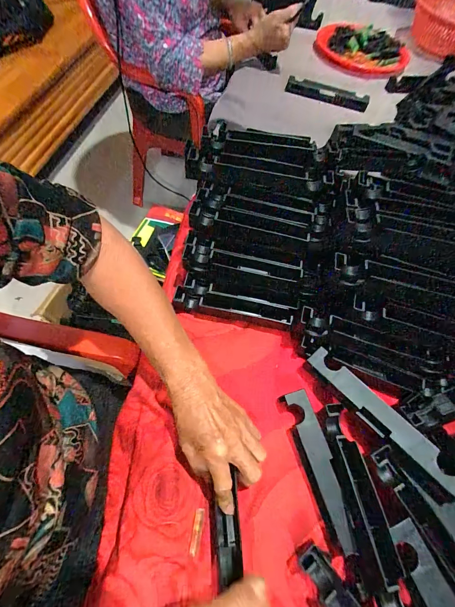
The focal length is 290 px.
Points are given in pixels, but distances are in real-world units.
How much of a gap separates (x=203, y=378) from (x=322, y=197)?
11.52 inches

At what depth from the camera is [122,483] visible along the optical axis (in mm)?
386

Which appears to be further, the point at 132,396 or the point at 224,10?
the point at 224,10

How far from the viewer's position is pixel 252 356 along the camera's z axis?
1.286 feet

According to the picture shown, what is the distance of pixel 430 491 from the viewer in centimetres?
29.8

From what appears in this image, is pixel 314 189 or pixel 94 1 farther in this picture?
pixel 94 1

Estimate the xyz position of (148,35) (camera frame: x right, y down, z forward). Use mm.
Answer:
(-179, -605, 667)

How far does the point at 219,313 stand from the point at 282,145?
25.1cm

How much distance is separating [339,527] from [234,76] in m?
0.892

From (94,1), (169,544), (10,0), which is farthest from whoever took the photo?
(10,0)

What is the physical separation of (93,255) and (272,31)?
756mm

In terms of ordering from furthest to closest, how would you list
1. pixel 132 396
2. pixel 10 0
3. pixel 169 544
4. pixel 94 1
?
1. pixel 10 0
2. pixel 94 1
3. pixel 132 396
4. pixel 169 544

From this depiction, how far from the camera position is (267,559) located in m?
0.297

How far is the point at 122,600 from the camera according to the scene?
285 millimetres

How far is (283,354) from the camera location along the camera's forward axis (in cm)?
39.7

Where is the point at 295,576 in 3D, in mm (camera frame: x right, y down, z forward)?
(69, 279, 301)

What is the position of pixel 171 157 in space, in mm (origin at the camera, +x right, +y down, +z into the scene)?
(-243, -634, 1283)

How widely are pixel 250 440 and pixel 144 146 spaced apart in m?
1.111

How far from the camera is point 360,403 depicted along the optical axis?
0.336m

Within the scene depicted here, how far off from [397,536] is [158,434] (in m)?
0.262

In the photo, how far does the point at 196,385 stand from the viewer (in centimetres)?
31.2

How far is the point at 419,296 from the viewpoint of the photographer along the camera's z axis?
1.092 ft

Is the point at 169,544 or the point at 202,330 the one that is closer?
the point at 169,544
